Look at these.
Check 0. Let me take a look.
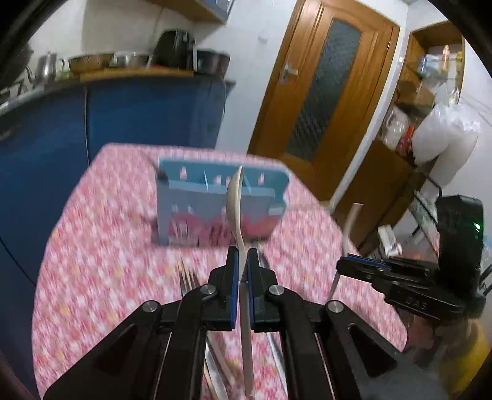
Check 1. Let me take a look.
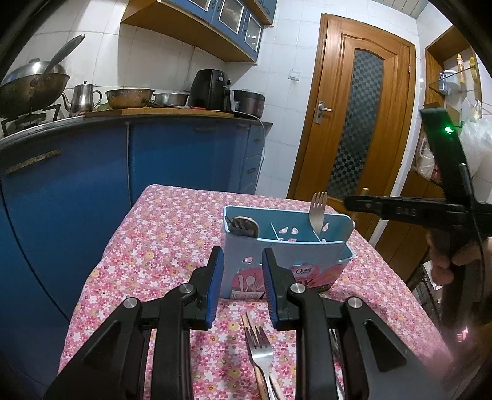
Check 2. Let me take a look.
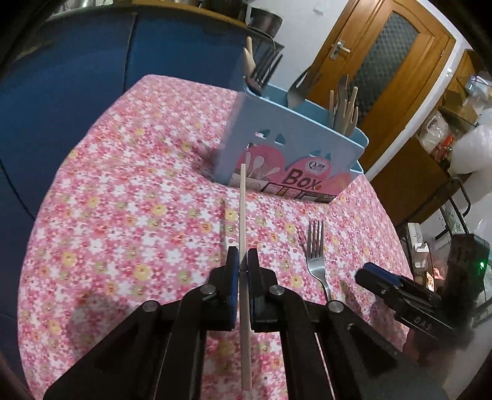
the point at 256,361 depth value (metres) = 0.11
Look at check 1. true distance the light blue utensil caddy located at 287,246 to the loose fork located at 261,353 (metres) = 0.12
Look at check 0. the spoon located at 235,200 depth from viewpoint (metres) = 0.13
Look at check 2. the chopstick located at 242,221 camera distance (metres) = 0.14
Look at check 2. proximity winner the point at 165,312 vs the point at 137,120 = point at 165,312
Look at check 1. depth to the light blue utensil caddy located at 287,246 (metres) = 0.19
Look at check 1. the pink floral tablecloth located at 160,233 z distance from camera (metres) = 0.31
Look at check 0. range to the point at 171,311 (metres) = 0.07
